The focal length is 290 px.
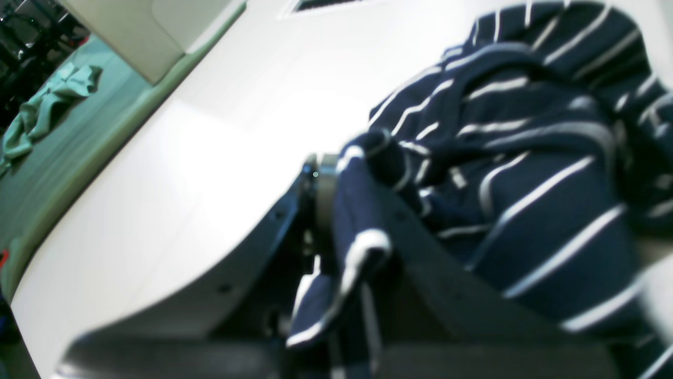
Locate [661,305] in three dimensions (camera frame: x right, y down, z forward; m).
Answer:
(0.173, 0.062, 0.150)

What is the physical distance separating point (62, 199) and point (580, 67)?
26.04 inches

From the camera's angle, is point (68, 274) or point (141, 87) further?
point (141, 87)

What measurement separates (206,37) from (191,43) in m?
0.04

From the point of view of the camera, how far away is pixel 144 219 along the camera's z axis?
1.180 feet

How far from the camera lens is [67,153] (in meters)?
0.54

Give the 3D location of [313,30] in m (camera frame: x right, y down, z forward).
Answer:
(-0.035, -0.233, 0.420)

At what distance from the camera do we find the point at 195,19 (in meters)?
0.55

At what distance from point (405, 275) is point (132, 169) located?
492mm

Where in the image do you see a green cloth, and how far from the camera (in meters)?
[47, 99], 0.715 meters

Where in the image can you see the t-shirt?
(526, 174)

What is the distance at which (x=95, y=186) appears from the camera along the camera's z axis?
0.46m

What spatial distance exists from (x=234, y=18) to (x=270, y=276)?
631 mm

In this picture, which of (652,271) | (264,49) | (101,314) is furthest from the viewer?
(264,49)

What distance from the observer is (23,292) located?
391mm

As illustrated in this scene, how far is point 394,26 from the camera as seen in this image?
349 mm

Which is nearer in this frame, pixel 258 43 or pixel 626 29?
pixel 626 29

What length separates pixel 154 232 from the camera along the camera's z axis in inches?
13.37

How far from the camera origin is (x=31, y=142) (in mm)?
670
